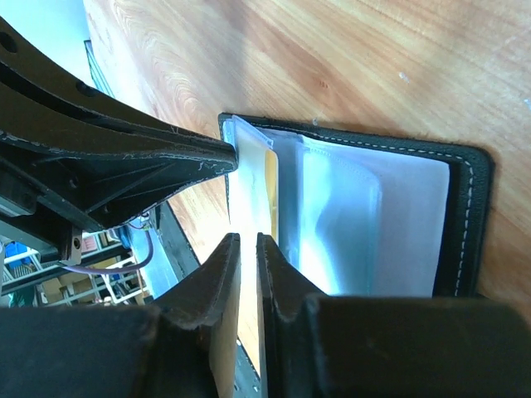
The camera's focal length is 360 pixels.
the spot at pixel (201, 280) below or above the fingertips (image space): Below.
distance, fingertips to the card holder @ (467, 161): 9.0 centimetres.
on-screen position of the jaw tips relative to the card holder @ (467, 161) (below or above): Below.
